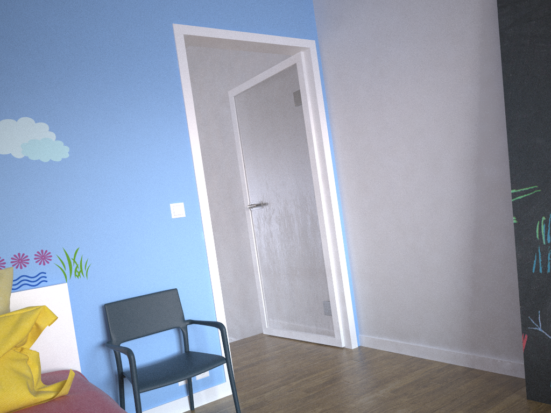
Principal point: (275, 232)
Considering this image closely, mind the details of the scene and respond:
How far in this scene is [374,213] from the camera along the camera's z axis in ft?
10.0

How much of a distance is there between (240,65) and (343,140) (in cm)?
143

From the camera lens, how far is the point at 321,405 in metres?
2.40

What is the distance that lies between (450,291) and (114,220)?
6.10ft

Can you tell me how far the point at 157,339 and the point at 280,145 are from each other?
1.74 metres

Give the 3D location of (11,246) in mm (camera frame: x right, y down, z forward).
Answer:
(-1204, 61, 2169)

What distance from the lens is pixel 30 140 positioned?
224 centimetres

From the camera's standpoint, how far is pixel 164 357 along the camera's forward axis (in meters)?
2.54

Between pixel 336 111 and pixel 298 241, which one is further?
pixel 298 241

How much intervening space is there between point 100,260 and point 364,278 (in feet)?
5.58

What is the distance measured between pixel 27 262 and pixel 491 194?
2.26 meters

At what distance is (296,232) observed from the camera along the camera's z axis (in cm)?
356

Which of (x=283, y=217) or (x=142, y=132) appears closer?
(x=142, y=132)

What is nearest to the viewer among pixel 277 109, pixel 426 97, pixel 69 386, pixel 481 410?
pixel 69 386

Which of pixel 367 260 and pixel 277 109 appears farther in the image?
pixel 277 109

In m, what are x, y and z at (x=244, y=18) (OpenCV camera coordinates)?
(-0.19, -1.32, 2.94)

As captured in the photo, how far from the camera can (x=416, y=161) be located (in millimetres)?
2738

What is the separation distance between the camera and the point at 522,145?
6.93 ft

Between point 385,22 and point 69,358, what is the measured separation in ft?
8.14

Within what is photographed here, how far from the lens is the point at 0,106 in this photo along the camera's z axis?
2.18 meters

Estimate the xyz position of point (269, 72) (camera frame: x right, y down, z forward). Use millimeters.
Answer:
(-42, -1188, 3538)

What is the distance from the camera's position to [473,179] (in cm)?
246

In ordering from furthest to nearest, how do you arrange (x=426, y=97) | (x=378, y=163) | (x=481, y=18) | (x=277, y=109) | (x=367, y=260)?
(x=277, y=109), (x=367, y=260), (x=378, y=163), (x=426, y=97), (x=481, y=18)
